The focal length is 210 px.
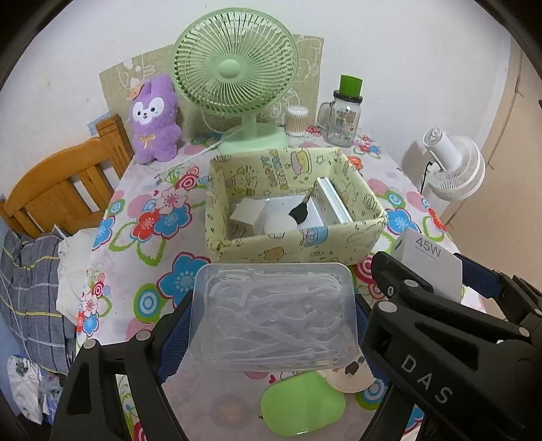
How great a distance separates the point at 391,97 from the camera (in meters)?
0.495

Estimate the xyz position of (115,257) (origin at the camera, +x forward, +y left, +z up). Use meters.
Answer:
(0.281, 0.271, -0.035)

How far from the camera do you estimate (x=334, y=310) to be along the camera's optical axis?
106mm

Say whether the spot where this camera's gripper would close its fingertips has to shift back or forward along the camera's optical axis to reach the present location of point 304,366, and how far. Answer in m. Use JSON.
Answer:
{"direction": "back", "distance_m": 0.035}

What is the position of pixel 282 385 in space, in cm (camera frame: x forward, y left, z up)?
(18.6, -0.9, -16.1)

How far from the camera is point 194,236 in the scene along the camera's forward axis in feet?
1.016

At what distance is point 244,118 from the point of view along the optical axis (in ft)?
1.350

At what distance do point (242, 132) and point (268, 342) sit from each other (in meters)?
0.460

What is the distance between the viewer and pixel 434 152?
1.701 ft

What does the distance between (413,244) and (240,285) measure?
0.111 metres

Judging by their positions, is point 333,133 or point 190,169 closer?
point 190,169

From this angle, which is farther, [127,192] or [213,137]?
[213,137]

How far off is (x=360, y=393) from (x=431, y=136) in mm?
779

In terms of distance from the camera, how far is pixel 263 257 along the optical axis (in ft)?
0.667

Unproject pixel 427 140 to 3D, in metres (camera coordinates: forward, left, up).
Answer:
(0.526, -0.545, 0.342)

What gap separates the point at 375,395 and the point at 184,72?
0.539 metres

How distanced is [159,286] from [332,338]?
0.251 metres

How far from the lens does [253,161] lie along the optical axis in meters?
0.282

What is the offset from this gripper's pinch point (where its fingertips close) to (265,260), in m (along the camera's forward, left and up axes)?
(0.080, 0.008, 0.011)

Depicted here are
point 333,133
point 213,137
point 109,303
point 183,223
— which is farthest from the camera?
point 213,137

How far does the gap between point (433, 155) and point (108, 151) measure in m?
1.045

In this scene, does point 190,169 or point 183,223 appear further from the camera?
point 190,169

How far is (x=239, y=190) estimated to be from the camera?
318mm

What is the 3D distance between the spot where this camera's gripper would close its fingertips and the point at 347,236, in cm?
11.4

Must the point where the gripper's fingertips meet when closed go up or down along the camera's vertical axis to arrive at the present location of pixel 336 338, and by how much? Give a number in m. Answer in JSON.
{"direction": "down", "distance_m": 0.019}

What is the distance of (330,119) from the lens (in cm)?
44.0

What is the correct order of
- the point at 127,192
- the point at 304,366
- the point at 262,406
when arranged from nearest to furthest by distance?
the point at 304,366
the point at 262,406
the point at 127,192
